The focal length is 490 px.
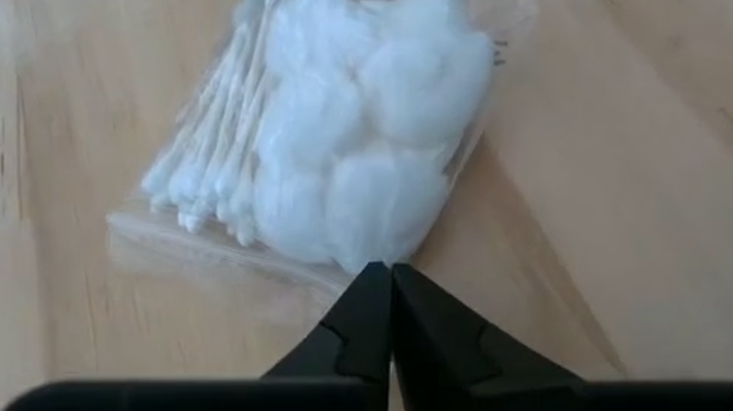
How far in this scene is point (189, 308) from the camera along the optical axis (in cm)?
13.0

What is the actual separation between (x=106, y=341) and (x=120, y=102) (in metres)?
0.082

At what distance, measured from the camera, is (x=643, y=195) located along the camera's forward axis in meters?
0.117

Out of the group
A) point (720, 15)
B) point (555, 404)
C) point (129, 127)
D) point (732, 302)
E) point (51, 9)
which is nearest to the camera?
point (555, 404)

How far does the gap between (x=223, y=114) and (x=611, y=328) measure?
0.111 meters

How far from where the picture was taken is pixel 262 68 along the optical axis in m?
0.135

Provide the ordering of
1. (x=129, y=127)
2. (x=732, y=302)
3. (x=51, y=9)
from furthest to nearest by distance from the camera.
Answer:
(x=51, y=9), (x=129, y=127), (x=732, y=302)

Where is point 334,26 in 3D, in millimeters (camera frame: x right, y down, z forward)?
(-9, -47, 125)

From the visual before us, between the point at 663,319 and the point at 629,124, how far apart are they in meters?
0.048

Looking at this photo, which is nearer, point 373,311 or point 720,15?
point 373,311

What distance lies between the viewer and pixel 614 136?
0.124m

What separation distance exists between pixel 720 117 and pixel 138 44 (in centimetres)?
18.2

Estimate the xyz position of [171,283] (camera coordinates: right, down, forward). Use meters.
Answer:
(-0.055, 0.022, 0.134)

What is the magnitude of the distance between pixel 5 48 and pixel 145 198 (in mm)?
110

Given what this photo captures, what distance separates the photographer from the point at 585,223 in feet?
0.385

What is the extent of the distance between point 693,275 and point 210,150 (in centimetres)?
12.1

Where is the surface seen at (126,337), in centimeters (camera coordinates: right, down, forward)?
(-6.7, 3.7, 13.1)

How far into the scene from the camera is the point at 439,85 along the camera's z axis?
0.380ft

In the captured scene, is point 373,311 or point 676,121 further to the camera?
point 676,121

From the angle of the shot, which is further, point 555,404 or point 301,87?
point 301,87

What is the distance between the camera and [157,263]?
13.7 cm

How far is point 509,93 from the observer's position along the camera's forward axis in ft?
0.441

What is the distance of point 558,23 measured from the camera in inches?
5.49
